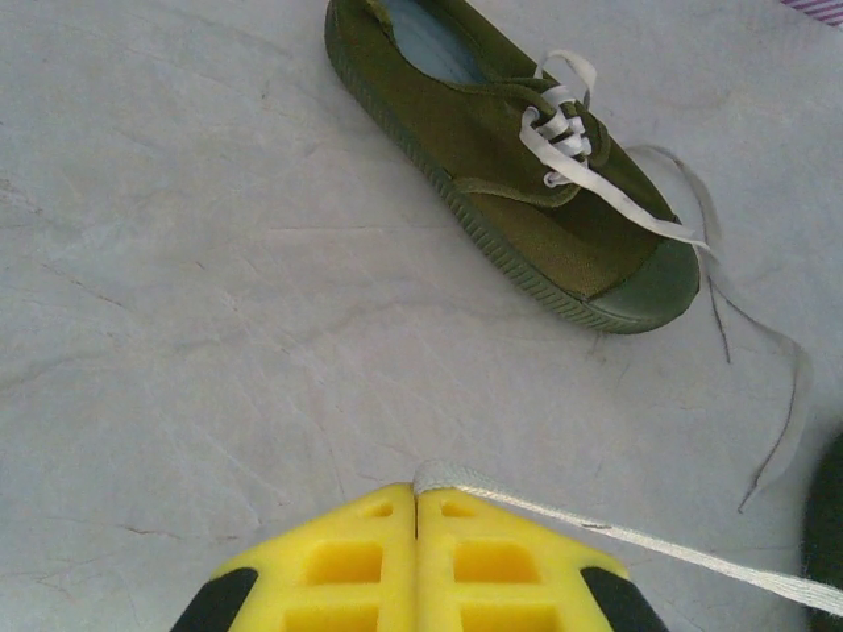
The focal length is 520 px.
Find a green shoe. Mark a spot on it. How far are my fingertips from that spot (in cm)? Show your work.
Where the fingertips would meet: pixel (418, 513), depth ≈ 9.3 cm
Green shoe: pixel (584, 233), depth ≈ 27.4 cm
Forward = object depth − fingertip depth = 27.4 − 9.3 = 18.1 cm
Right of the fingertips ≈ 9.0 cm
Down from the fingertips ≈ -8.0 cm
Distance = √(forward² + right² + down²) = √(18.1² + 9.0² + (-8.0)²) = 21.7 cm
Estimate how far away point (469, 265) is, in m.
0.296
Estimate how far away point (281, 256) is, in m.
0.269
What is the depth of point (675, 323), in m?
0.324
